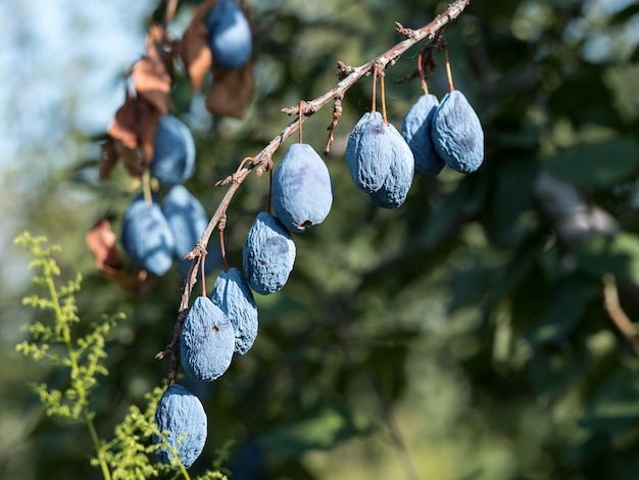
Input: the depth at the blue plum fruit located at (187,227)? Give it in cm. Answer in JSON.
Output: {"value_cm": 55}
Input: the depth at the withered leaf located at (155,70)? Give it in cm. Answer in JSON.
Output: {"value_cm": 56}
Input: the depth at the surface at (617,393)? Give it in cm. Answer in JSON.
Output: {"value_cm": 60}
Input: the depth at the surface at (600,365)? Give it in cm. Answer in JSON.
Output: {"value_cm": 74}
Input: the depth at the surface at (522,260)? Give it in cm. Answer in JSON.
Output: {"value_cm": 68}
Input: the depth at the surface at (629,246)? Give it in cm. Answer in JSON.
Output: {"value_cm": 64}
